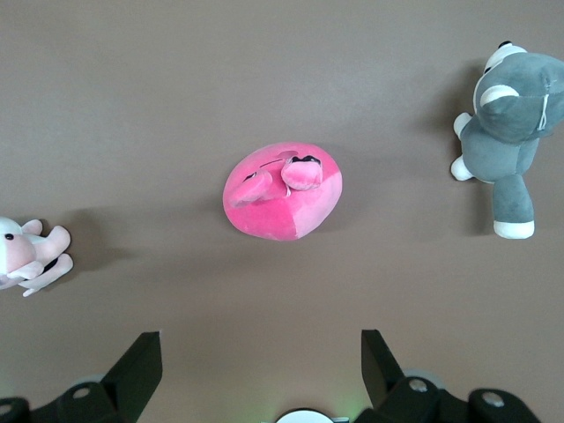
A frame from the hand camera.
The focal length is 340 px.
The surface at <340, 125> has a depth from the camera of 58.1 cm.
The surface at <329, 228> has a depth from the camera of 61.8 cm.
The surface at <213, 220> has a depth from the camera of 62.4 cm.
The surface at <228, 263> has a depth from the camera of 64.0 cm.
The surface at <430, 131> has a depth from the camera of 57.6 cm.
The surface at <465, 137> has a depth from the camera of 53.4 cm.
